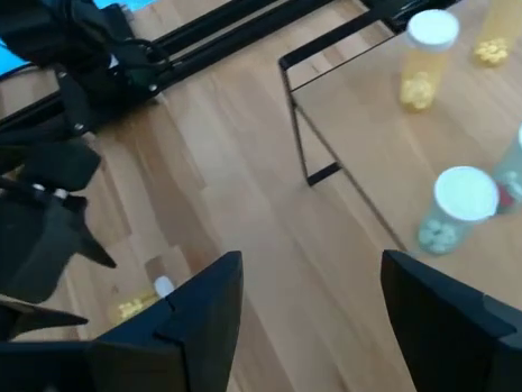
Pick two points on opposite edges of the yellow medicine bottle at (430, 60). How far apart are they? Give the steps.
Real size ≈ 2.4 cm
Endpoints: (405, 57), (446, 63)
Apparent size = sqrt((446 - 405)^2 + (63 - 57)^2) = 41 px
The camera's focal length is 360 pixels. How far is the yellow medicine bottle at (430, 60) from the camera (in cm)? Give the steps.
Distance from the camera = focal length * real size / apparent size = 360 * 2.4 / 41 = 21.1 cm
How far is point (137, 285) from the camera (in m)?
0.385
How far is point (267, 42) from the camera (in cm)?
50.1
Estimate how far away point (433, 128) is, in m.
0.240
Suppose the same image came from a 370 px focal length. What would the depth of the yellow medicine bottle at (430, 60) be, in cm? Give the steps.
Distance from the camera = focal length * real size / apparent size = 370 * 2.4 / 41 = 21.7 cm
